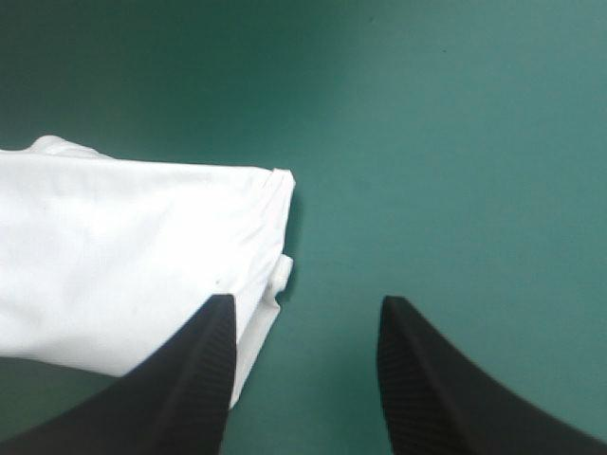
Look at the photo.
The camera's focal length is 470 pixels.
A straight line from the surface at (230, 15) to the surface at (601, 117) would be 31 cm long.
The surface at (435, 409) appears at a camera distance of 8 cm.
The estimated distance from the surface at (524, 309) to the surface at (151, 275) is 26 cm.
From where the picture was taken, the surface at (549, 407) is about 29 cm away.
